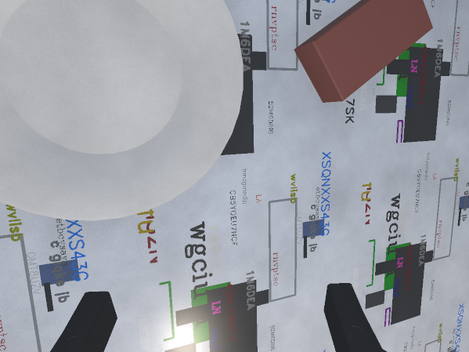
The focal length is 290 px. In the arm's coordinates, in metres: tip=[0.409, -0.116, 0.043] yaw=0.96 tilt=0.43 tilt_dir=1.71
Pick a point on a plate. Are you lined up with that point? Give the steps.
Plate: pixel (111, 91)
Where the gripper would land: (186, 221)
Gap right in the picture ≈ -0.038 m
Gap up in the picture ≈ 0.086 m
Picture right, in the arm's axes = (cos(yaw), sin(yaw)) = (cos(0.96), sin(0.96)) = (0.574, 0.819)
Picture up, in the arm's axes = (-sin(yaw), cos(yaw)) = (-0.819, 0.574)
Move = gap right · picture right + gap up · picture up = -0.038 · (0.574, 0.819) + 0.086 · (-0.819, 0.574) = (-0.092, 0.018) m
New position = tip + move = (0.409, -0.116) + (-0.092, 0.018) = (0.317, -0.098) m
Distance to move = √((-0.092)² + 0.018²) = 0.094 m
Lined up (within 0.02 m)? 0.094 ≥ 0.02, so no
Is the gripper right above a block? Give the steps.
Block: pixel (365, 38)
Where the gripper would land: (186, 221)
Gap right in the picture ≈ 0.122 m
Gap up in the picture ≈ 0.119 m
Picture right, in the arm's axes = (cos(yaw), sin(yaw)) = (cos(0.96), sin(0.96)) = (0.574, 0.819)
Picture up, in the arm's axes = (-sin(yaw), cos(yaw)) = (-0.819, 0.574)
Move = gap right · picture right + gap up · picture up = 0.122 · (0.574, 0.819) + 0.119 · (-0.819, 0.574) = (-0.027, 0.168) m
New position = tip + move = (0.409, -0.116) + (-0.027, 0.168) = (0.382, 0.052) m
Distance to move = √((-0.027)² + 0.168²) = 0.170 m
Lined up (within 0.02 m)? 0.170 ≥ 0.02, so no
